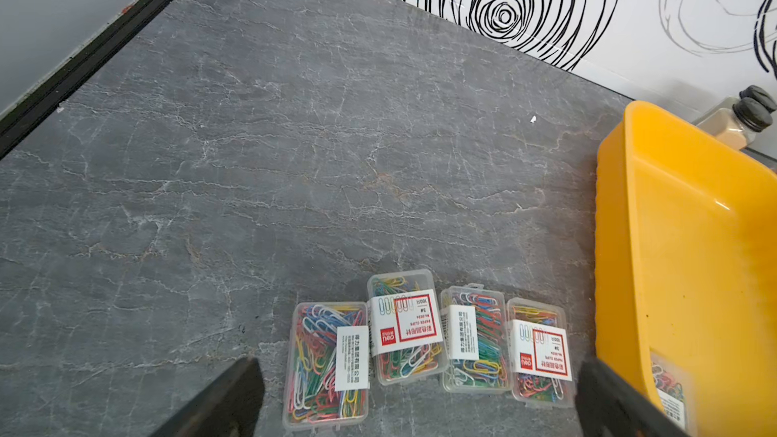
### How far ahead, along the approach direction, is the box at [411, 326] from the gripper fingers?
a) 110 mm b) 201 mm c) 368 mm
a) 110 mm

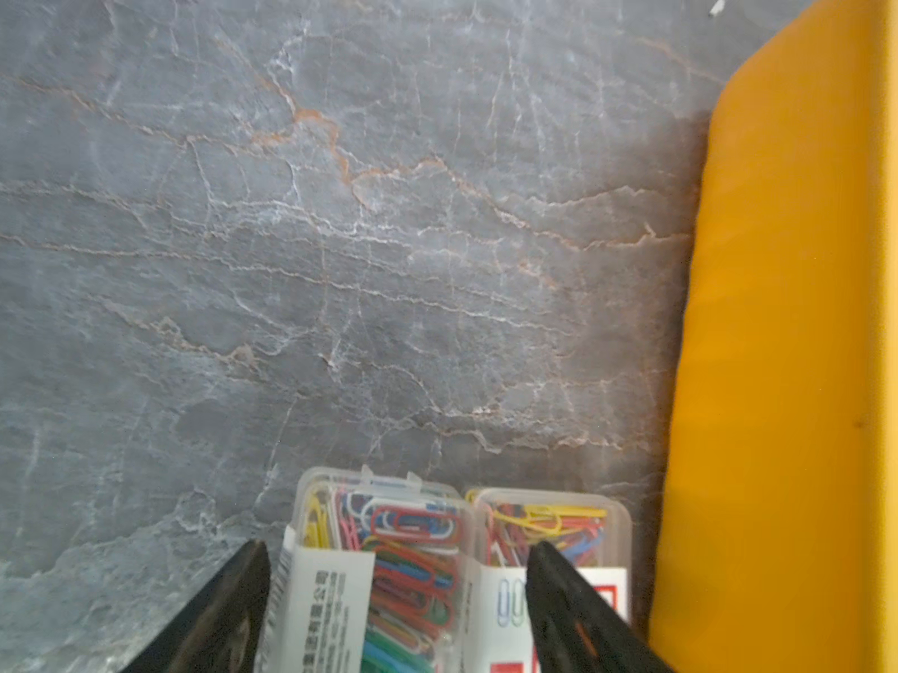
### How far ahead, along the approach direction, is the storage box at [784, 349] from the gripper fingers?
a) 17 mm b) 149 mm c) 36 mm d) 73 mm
c) 36 mm

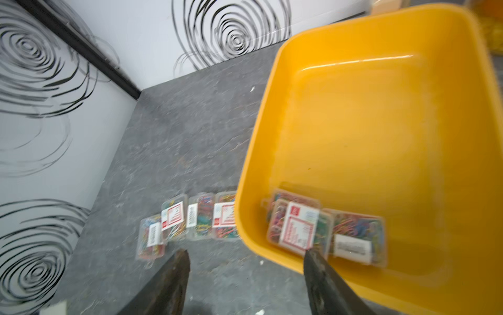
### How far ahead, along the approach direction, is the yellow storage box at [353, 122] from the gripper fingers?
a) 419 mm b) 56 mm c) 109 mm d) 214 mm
d) 214 mm

